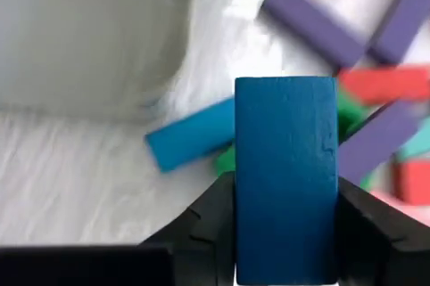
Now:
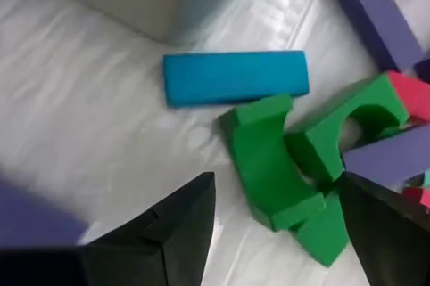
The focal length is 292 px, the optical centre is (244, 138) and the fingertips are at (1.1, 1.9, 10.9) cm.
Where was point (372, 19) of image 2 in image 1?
[310, 31]
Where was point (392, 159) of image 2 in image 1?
[362, 151]
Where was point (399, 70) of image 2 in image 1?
[351, 65]
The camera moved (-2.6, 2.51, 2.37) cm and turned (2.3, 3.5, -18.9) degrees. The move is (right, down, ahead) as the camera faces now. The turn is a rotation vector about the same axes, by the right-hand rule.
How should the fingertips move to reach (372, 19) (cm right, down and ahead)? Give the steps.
In image 1: (310, 31)
Lens distortion: small
With the camera's turn undone = (310, 31) rotated by (-2.3, -3.5, 18.9) degrees = (319, 69)
Shift in x = 319 - 372 = -53 px
Pixels from centre = 319 - 244 = 75 px
Depth = (focal length · move right - pixels from centre · move ahead) / shift = (292 · (-2.6) - 75 · 2.37) / (-53) = (-759.2 - 177.75) / (-53) = -936.95 / (-53) = 17.7 cm
Right of the camera = (x - centre x) · depth / focal length = (372 - 244) · 17.7 / 292 = 7.8 cm
Down from the camera = (y - centre y) · depth / focal length = (19 - 138) · 17.7 / 292 = -7.2 cm
From the fingertips = (right, down, depth) - fingertips = (7.8, -7.2, 17.7) - (1.1, 1.9, 10.9) = (6.7, -9.1, 6.8) cm
Between the fingers? no
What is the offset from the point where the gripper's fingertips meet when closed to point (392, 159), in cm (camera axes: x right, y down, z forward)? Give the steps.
In image 1: (362, 151)
Lens distortion: small
With the camera's turn undone = (362, 151) rotated by (-2.3, -3.5, 18.9) degrees = (330, 196)
Shift in x = 330 - 392 = -62 px
Pixels from centre = 330 - 244 = 86 px
Depth = (focal length · move right - pixels from centre · move ahead) / shift = (292 · (-2.6) - 86 · 2.37) / (-62) = (-759.2 - 203.82) / (-62) = -963.02 / (-62) = 15.5 cm
Right of the camera = (x - centre x) · depth / focal length = (392 - 244) · 15.5 / 292 = 7.9 cm
Down from the camera = (y - centre y) · depth / focal length = (159 - 138) · 15.5 / 292 = 1.1 cm
From the fingertips = (right, down, depth) - fingertips = (7.9, 1.1, 15.5) - (1.1, 1.9, 10.9) = (6.8, -0.8, 4.6) cm
Between the fingers? no
